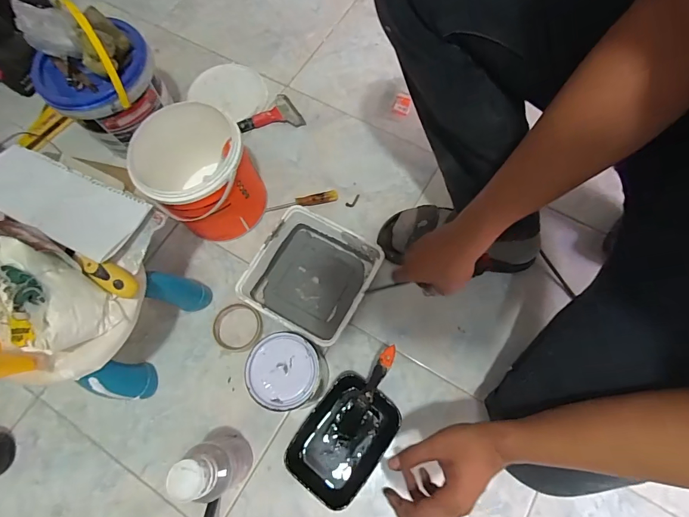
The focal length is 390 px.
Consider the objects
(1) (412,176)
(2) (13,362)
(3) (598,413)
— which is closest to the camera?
(3) (598,413)

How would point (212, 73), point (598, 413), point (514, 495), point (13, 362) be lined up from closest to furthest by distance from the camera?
point (598, 413), point (13, 362), point (514, 495), point (212, 73)

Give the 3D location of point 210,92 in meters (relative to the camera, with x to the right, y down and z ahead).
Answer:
(-0.300, -0.372, 0.874)

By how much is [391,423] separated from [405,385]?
6.6 centimetres

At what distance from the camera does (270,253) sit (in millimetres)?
699

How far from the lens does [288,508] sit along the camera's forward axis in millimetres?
609

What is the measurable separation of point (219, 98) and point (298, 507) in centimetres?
80.5

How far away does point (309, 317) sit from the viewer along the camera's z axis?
2.285 feet

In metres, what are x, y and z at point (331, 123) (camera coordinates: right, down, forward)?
(-0.029, -0.292, 0.847)

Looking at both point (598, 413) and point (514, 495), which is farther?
point (514, 495)

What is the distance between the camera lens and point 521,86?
455 mm

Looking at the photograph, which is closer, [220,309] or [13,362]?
[13,362]

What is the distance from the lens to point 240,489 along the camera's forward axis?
61.7cm

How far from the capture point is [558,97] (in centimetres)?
34.8

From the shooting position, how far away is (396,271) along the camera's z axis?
58.0 centimetres

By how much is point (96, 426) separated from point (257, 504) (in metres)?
0.30

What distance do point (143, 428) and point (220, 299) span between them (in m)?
0.24

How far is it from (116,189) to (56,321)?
0.669 feet

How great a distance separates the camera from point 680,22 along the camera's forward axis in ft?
0.91

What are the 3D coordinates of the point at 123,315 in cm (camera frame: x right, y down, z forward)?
(-29.0, 7.6, 51.4)

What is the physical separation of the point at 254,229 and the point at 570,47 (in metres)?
0.57

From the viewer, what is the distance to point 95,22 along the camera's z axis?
2.082 feet

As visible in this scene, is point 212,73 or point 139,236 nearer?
point 139,236
